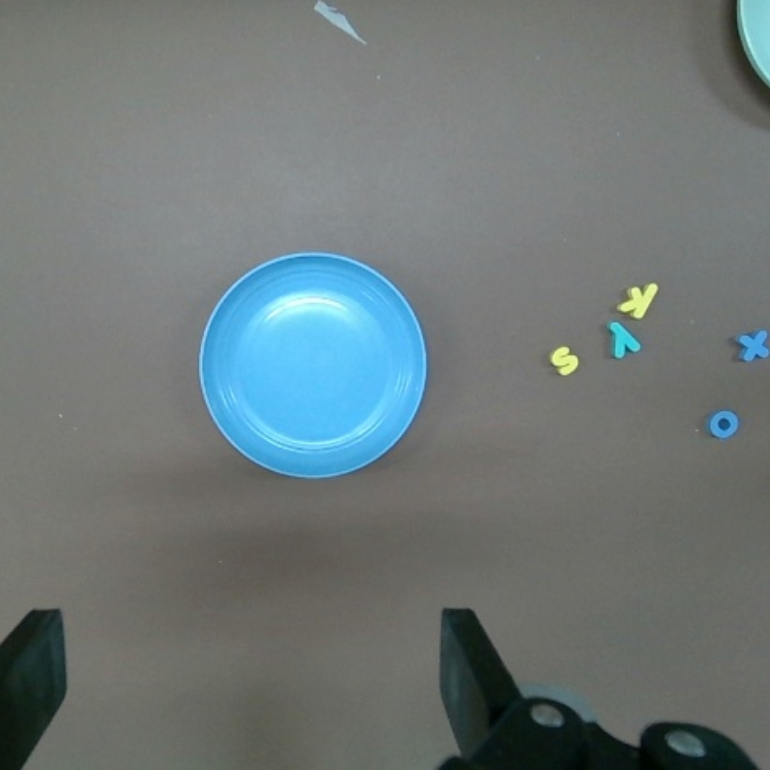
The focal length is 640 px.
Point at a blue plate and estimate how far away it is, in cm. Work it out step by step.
Pixel: (313, 343)
Edges: (199, 365), (425, 365)
Size in pixels = 425 - 199 = 226 px
Real size ≈ 19.5 cm
Depth = focal length × real size / size in pixels = 640 × 19.5 / 226 = 55.2 cm
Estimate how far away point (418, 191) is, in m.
0.557
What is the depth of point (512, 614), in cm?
59.8
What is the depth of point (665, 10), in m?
0.534
